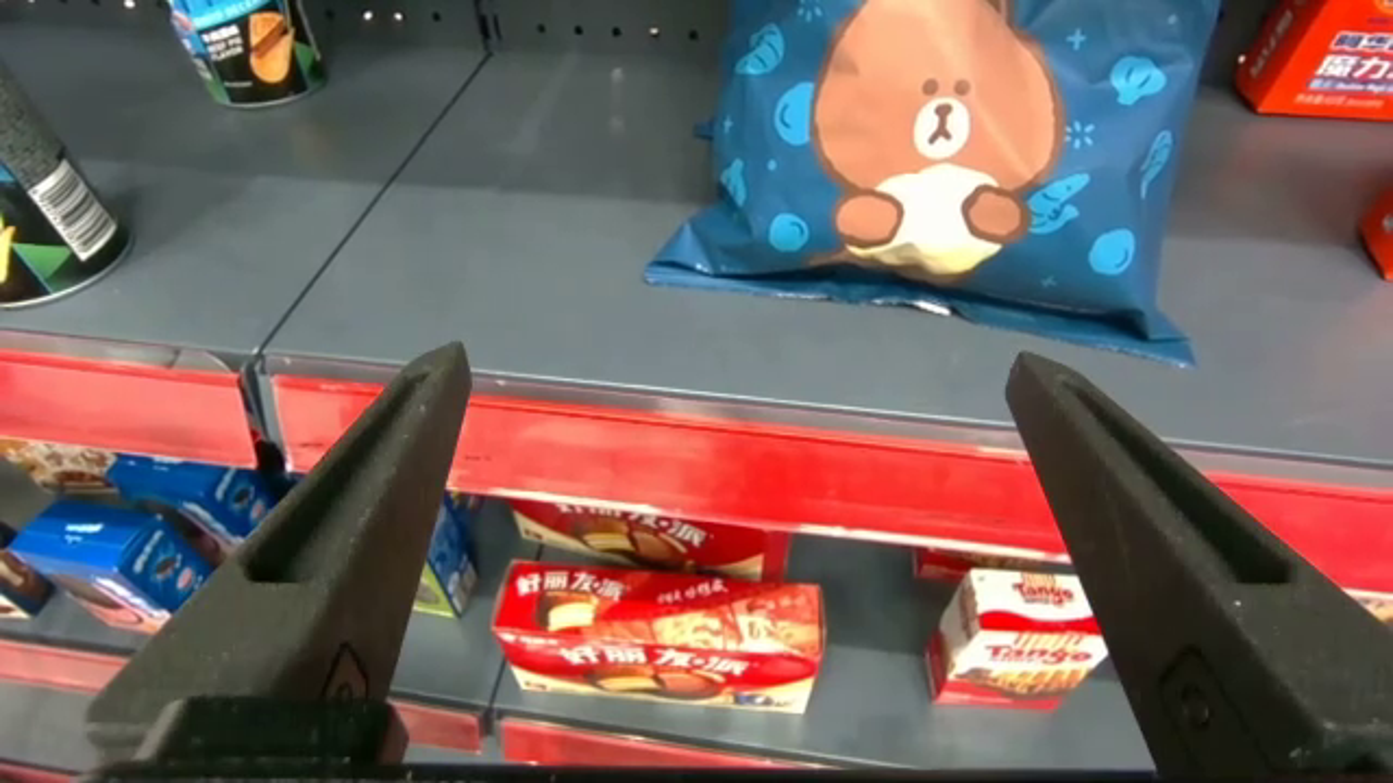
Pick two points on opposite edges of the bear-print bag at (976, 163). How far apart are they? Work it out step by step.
Actual size ≈ 17.4 cm
Edge pixels: (712, 143), (1172, 179)
Size in the image = √((1172 − 712)² + (179 − 143)²) = 461 px
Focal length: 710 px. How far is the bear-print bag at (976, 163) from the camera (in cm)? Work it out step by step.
Depth = focal length × actual size ÷ size in the image = 710 × 17.4 ÷ 461 = 26.8 cm
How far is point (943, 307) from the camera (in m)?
0.299
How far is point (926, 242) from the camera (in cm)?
28.0
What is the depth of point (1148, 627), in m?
0.086
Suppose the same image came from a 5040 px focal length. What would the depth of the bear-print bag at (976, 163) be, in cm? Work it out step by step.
Depth = focal length × actual size ÷ size in the image = 5040 × 17.4 ÷ 461 = 190.2 cm
